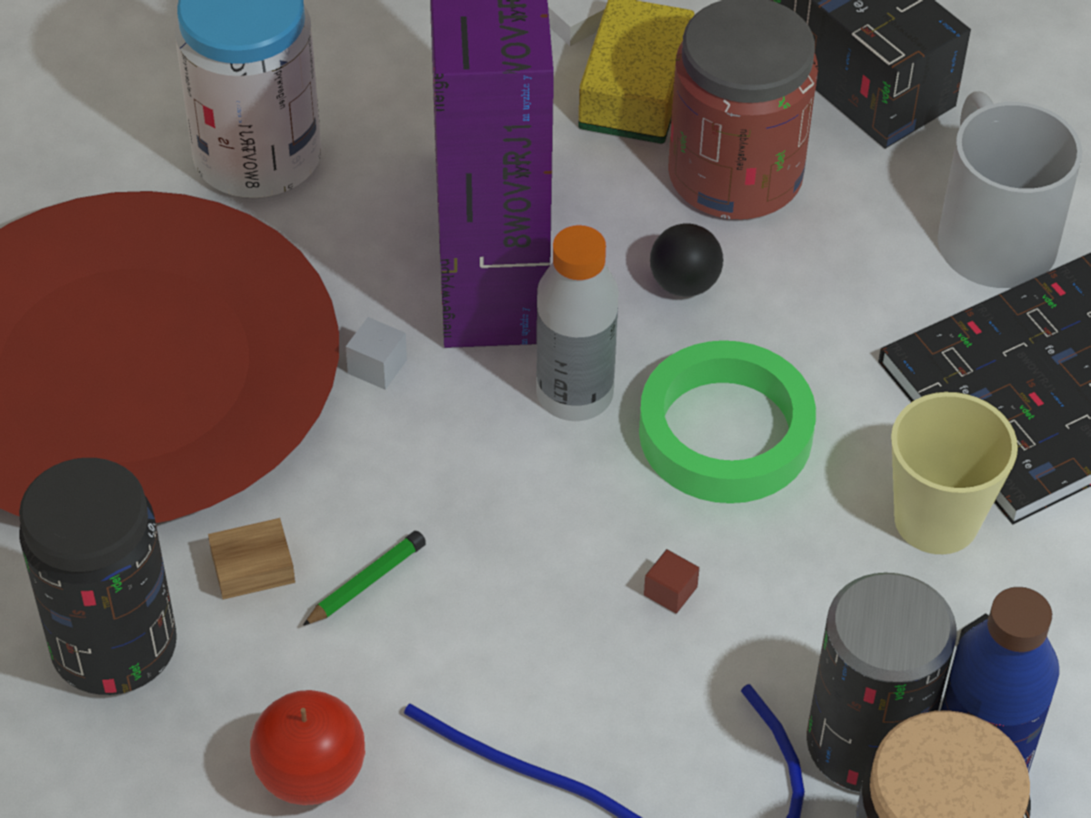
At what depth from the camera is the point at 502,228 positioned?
147.1cm

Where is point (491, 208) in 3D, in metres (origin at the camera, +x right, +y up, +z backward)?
(-0.031, 0.115, -1.457)

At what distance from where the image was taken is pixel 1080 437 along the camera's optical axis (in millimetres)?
1500

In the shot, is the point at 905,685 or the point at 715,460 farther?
the point at 715,460

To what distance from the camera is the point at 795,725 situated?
1.395m

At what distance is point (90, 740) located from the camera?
1.385m

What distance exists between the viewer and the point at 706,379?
1536 millimetres

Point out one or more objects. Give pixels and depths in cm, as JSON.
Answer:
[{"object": "ball", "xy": [686, 260], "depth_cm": 154.8}, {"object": "cube", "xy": [671, 581], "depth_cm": 142.6}]

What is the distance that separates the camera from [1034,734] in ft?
4.287

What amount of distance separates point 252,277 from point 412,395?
13.2cm

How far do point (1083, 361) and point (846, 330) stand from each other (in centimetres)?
14.3

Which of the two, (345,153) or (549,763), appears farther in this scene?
(345,153)

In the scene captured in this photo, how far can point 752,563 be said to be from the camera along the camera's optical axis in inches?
57.50

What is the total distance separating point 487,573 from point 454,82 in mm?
282

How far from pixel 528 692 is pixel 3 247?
1.483 ft

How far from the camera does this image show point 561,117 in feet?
5.498

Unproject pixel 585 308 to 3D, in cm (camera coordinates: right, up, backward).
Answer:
(2.2, 5.7, -144.5)

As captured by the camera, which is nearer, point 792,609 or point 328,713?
point 328,713
